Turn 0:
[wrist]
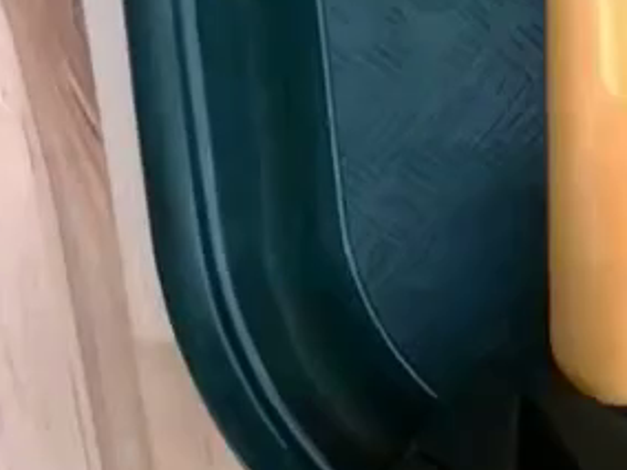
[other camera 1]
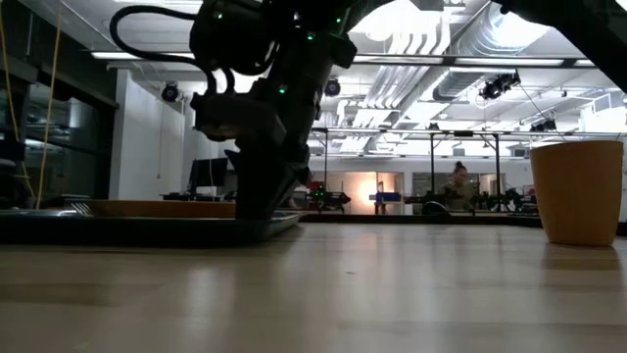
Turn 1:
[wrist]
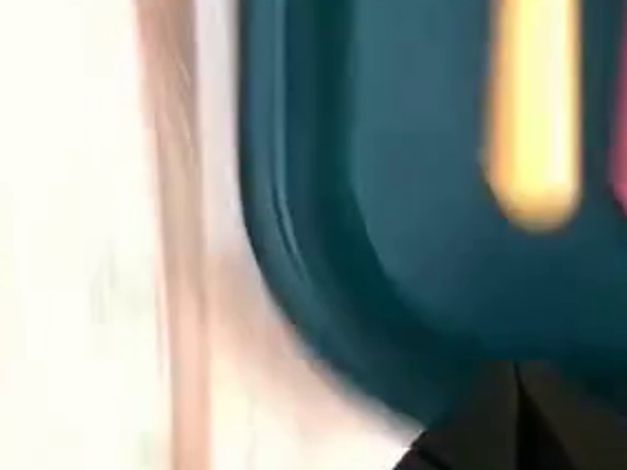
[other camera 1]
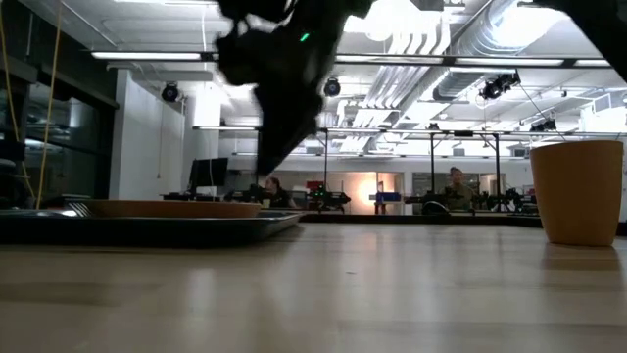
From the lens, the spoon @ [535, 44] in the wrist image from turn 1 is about 6.0 in away.
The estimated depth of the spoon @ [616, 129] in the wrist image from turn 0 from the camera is 3.6 in.
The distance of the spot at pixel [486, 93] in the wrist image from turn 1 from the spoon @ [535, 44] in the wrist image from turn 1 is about 0.6 in.
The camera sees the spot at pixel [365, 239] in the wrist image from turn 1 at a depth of 6.4 in.
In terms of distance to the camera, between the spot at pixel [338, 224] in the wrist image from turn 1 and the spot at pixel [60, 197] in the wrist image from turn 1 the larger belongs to the spot at pixel [60, 197] in the wrist image from turn 1.
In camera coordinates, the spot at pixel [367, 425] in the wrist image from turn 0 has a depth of 3.9 in.
